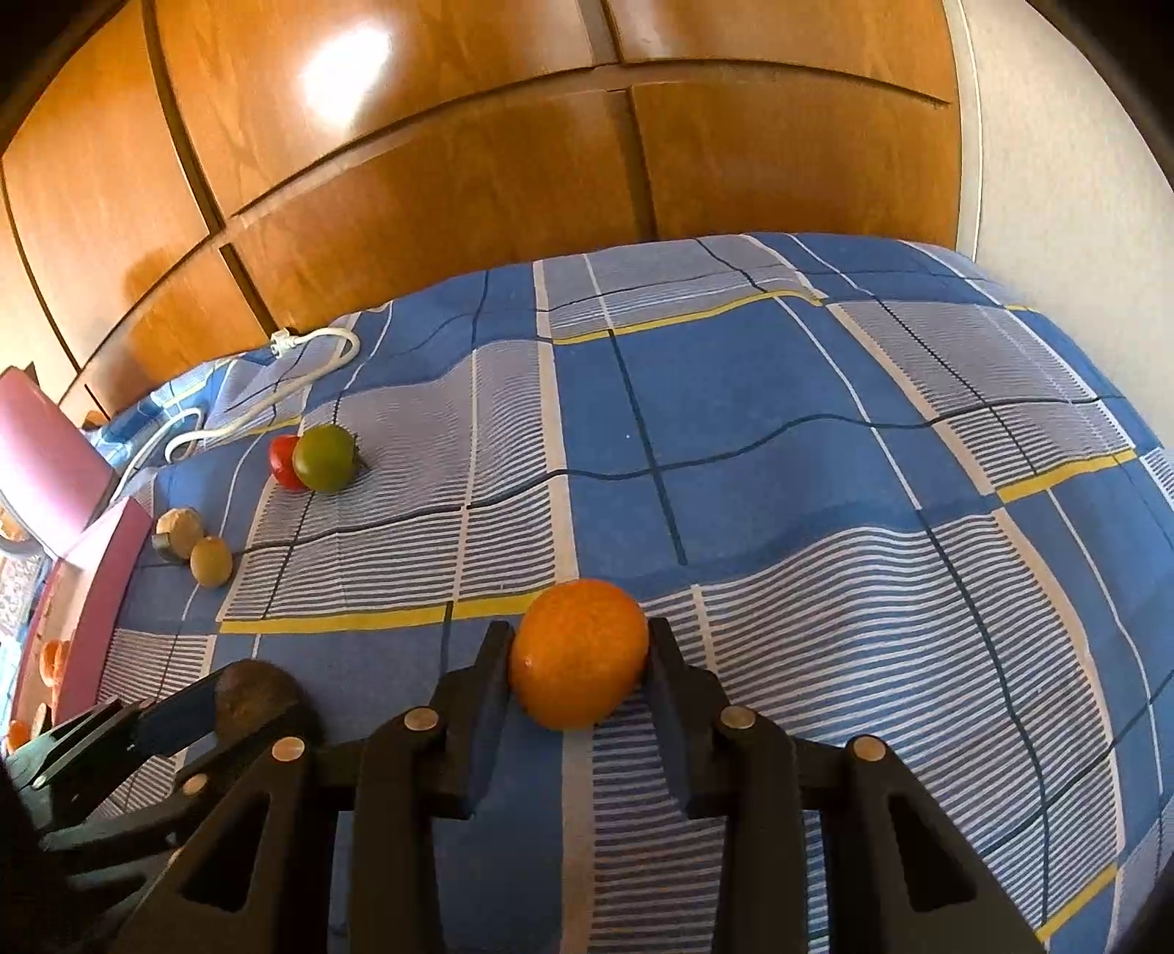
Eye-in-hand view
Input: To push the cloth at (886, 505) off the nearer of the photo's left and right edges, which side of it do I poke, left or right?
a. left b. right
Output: a
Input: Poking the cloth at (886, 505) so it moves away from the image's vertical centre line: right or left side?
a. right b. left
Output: b
